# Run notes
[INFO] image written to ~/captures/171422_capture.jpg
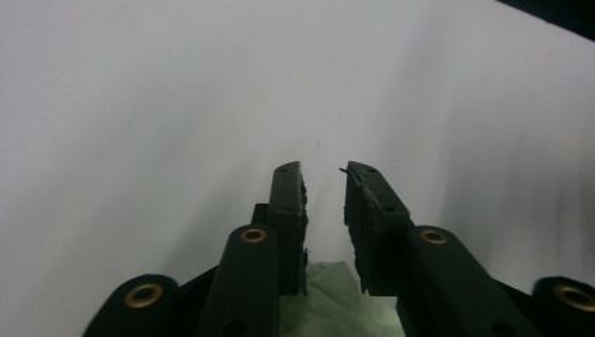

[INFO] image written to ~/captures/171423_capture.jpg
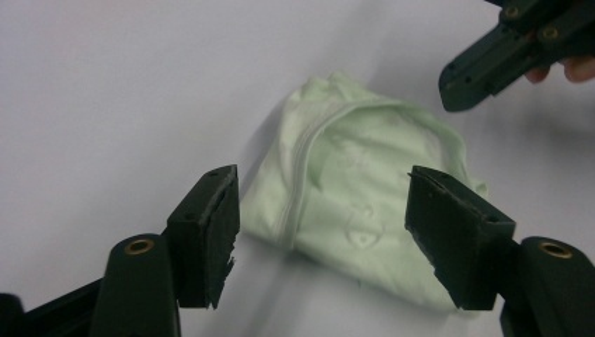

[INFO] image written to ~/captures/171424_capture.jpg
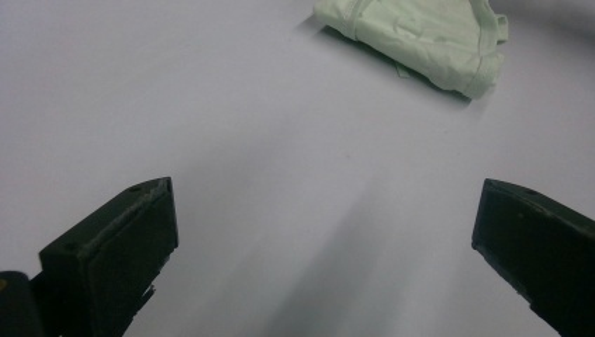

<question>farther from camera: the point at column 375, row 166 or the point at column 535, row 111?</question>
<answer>the point at column 535, row 111</answer>
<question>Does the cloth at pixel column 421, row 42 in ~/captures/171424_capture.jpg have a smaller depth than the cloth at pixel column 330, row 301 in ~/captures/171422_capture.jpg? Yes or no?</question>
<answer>no</answer>
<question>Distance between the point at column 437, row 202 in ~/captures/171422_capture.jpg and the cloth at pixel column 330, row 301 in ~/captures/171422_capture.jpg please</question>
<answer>approximately 3.3 in</answer>
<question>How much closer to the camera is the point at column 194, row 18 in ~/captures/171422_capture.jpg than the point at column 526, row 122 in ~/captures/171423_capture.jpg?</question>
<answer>2.9 in</answer>
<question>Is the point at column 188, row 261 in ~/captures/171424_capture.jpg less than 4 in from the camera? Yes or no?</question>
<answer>no</answer>
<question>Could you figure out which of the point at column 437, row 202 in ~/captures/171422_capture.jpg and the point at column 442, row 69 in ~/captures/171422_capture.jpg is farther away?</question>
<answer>the point at column 442, row 69 in ~/captures/171422_capture.jpg</answer>
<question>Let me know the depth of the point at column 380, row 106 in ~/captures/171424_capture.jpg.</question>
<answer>approximately 7.7 in</answer>
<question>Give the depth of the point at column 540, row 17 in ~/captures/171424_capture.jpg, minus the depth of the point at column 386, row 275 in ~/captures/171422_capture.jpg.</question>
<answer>9.0 in</answer>
